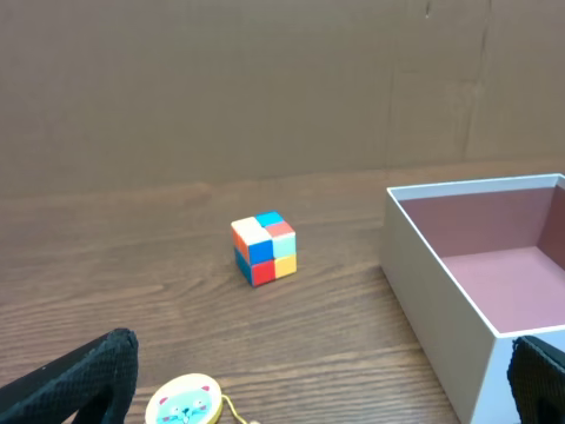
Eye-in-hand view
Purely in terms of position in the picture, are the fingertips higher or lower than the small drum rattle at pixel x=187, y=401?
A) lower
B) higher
B) higher
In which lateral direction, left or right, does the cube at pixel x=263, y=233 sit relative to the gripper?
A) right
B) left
B) left
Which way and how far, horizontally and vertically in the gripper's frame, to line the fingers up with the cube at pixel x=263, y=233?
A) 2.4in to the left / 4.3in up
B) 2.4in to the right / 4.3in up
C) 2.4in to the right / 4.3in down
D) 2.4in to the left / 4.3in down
D) 2.4in to the left / 4.3in down
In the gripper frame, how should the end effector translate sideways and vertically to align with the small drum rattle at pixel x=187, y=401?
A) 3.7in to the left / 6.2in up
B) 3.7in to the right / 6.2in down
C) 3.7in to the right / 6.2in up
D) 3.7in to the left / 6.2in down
D) 3.7in to the left / 6.2in down
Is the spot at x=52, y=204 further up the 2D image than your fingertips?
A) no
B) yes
B) yes
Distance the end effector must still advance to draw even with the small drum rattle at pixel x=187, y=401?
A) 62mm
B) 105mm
B) 105mm
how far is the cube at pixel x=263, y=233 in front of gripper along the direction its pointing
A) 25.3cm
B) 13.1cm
A) 25.3cm
